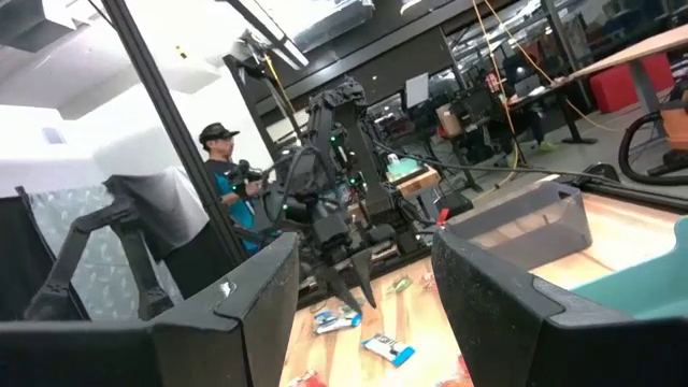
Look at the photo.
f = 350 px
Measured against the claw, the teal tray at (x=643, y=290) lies right.
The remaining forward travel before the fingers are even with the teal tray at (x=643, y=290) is 19 centimeters.
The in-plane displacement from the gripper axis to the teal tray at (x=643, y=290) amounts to 28 centimeters to the right and 16 centimeters down.
